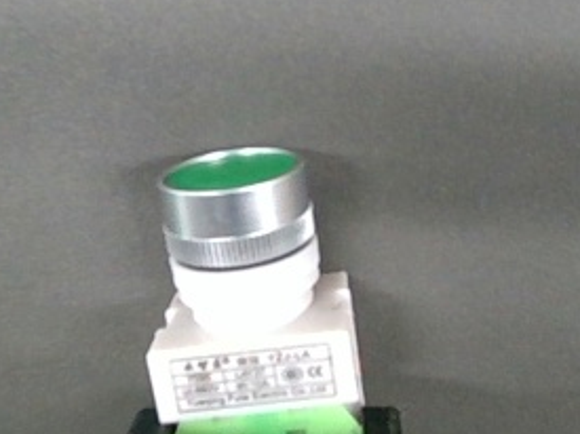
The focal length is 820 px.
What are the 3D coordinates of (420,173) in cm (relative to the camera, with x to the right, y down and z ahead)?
(2.6, -0.9, 16.4)

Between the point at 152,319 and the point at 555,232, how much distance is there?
8.7 cm

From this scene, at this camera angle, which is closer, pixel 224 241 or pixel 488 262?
pixel 224 241

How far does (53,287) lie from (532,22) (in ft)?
0.368

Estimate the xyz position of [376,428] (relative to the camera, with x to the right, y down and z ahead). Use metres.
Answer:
(0.016, 0.039, 0.151)

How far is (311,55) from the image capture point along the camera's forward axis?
0.158m

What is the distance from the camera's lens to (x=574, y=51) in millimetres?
155

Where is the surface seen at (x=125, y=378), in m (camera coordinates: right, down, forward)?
(-0.036, 0.035, 0.182)

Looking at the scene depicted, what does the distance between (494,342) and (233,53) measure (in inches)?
3.22

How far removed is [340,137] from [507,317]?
0.173 feet

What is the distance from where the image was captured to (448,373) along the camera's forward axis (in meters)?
0.178

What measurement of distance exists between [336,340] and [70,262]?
6.1 centimetres

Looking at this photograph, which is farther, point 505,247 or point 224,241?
point 505,247

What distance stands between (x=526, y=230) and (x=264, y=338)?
5.9 centimetres

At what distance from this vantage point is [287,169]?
14.9cm

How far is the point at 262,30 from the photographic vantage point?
15.7 centimetres

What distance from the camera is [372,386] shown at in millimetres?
180

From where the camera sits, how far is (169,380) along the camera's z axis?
150 millimetres

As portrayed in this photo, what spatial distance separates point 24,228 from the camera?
17.2 cm

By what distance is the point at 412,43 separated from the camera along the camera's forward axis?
156mm
